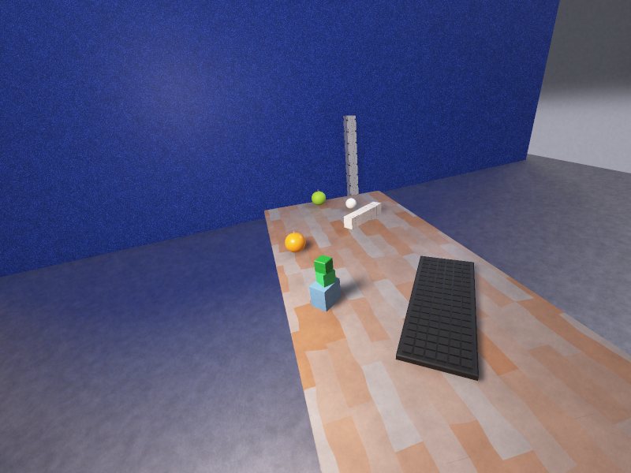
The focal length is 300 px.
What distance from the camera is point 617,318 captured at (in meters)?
1.704

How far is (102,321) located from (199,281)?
0.704 m

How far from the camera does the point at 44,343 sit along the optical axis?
1.995 meters

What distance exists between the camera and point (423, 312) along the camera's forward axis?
2.000 ft

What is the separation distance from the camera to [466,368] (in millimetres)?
486

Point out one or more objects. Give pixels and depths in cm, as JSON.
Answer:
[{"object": "block", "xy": [325, 295], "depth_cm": 64.5}, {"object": "cube", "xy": [323, 264], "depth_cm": 63.1}, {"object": "keyboard", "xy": [442, 318], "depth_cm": 58.7}]

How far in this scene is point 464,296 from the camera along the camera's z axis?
641 mm

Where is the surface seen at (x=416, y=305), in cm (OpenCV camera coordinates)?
(21.4, 14.7, 63.2)

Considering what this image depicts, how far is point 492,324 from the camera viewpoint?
0.583 meters

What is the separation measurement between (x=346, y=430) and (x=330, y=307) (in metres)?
0.271

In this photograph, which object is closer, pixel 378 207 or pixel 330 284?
pixel 330 284

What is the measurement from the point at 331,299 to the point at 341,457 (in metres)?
0.313

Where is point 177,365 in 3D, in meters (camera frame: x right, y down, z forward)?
(-0.795, 0.745, 1.712)

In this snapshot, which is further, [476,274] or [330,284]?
[476,274]

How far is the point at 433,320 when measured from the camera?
0.585 meters

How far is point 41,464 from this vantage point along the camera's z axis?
4.240 ft

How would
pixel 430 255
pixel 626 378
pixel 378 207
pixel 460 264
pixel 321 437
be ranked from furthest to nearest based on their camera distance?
1. pixel 378 207
2. pixel 430 255
3. pixel 460 264
4. pixel 626 378
5. pixel 321 437

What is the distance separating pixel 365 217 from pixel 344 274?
34.3 centimetres
